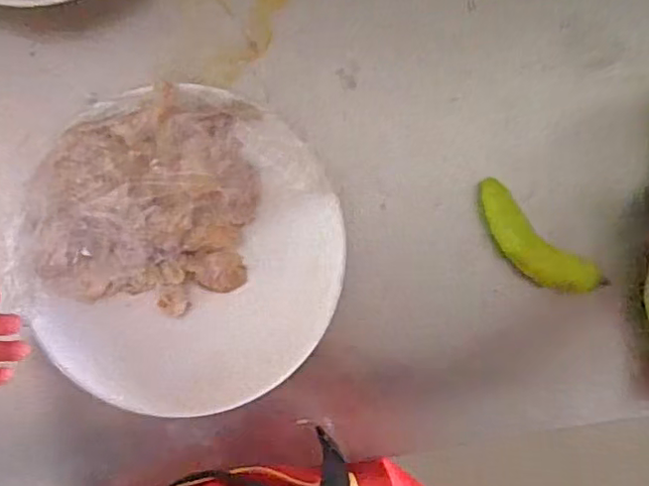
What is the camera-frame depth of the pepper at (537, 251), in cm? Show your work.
Edge pixels: (478, 184), (598, 288)
Real size across the view ~ 13.5 cm
Size in the image = sqrt((598 - 478)**2 + (288 - 184)**2) = 159 px
Focal length ~ 600 px
Distance = focal length * real size / size in the image = 600 * 13.5 / 159 = 50.9 cm
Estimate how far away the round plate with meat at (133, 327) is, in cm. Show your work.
Edge pixels: (8, 252), (347, 252)
Real size across the view ~ 28.1 cm
Size in the image = 347 - 8 = 339 px
Distance = focal length * real size / size in the image = 600 * 28.1 / 339 = 49.7 cm
